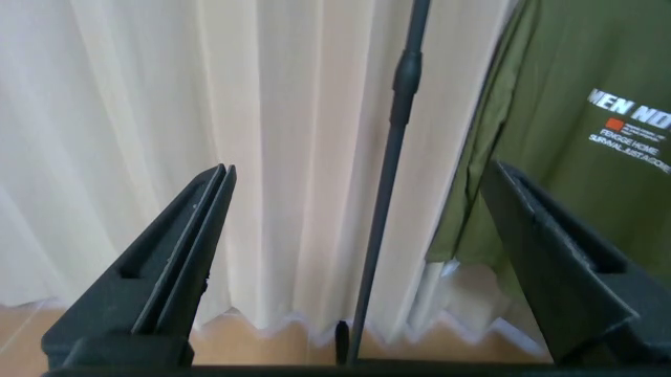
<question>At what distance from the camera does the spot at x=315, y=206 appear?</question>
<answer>The spot at x=315, y=206 lies at roughly 820 millimetres from the camera.</answer>
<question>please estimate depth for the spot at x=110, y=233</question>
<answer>In this image, the depth of the spot at x=110, y=233 is roughly 805 millimetres.</answer>
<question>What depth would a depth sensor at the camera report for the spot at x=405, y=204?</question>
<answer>The distance between the lens and the spot at x=405, y=204 is 772 millimetres.</answer>
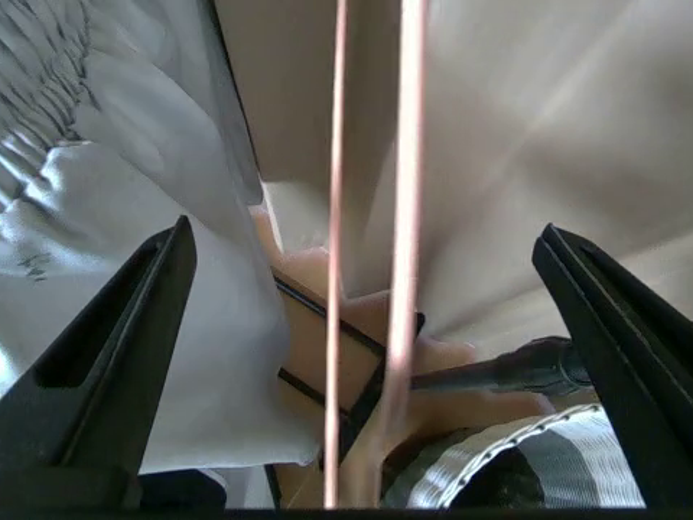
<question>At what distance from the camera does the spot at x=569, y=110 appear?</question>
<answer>The spot at x=569, y=110 lies at roughly 352 millimetres from the camera.</answer>
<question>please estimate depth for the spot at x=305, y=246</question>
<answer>In this image, the depth of the spot at x=305, y=246 is roughly 1068 millimetres.</answer>
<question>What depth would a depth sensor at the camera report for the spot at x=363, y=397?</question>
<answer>The distance between the lens and the spot at x=363, y=397 is 1041 millimetres.</answer>
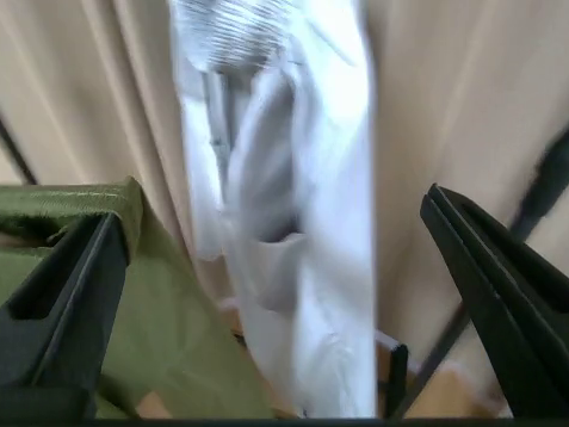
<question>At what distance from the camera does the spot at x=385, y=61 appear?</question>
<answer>The spot at x=385, y=61 lies at roughly 513 millimetres from the camera.</answer>
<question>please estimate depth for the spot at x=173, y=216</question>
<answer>In this image, the depth of the spot at x=173, y=216 is roughly 826 millimetres.</answer>
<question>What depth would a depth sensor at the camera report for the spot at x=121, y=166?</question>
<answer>The distance between the lens and the spot at x=121, y=166 is 753 millimetres.</answer>
